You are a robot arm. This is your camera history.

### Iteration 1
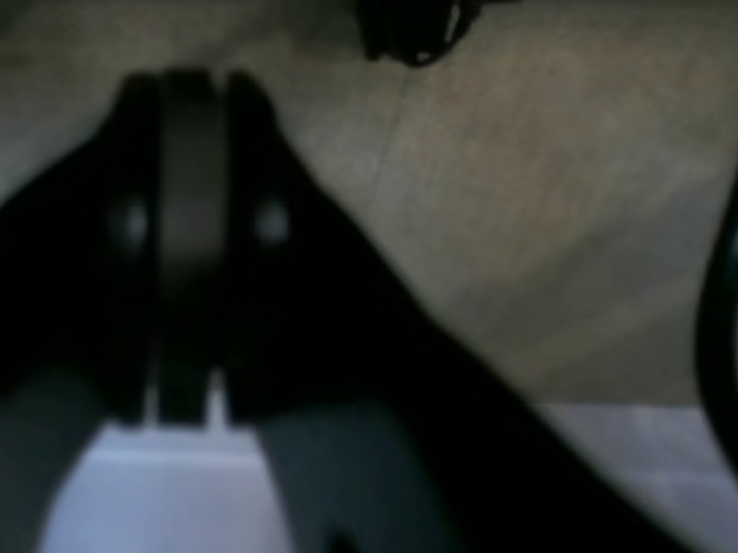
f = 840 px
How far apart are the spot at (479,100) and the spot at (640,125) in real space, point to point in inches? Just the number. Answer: 6.2
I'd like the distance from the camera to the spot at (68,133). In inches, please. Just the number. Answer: 29.6

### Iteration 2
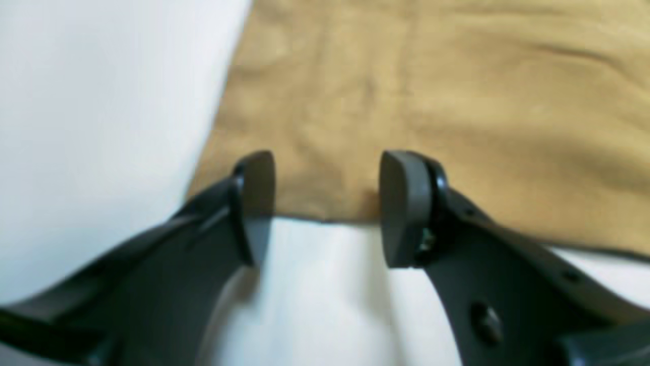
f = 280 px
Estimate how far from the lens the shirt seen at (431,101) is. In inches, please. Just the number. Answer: 6.5

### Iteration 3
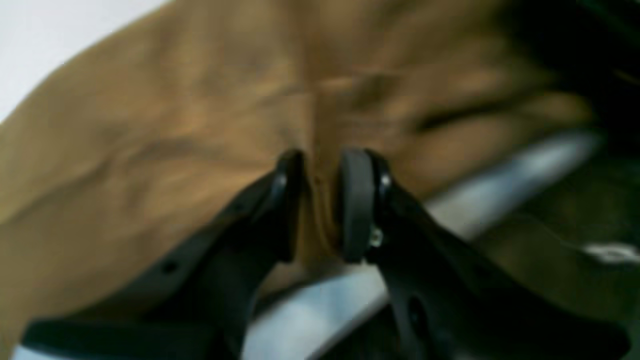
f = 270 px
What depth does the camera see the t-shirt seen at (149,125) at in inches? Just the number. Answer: 5.0
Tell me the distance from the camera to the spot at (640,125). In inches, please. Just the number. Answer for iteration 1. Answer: 33.2
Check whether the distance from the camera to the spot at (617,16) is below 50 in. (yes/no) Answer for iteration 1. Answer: yes
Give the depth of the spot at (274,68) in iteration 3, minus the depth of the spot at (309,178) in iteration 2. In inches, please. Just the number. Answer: -1.3
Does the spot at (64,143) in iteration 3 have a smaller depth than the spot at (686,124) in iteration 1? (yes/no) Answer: yes
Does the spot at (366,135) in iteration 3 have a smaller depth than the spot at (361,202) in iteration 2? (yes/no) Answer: yes
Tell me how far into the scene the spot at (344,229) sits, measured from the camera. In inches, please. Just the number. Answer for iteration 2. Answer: 5.8
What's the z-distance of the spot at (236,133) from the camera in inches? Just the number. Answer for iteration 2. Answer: 6.4
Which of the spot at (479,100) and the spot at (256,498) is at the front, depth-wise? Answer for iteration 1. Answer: spot at (479,100)
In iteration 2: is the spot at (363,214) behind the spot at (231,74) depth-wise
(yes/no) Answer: no
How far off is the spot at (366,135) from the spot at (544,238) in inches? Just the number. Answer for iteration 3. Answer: 3.7
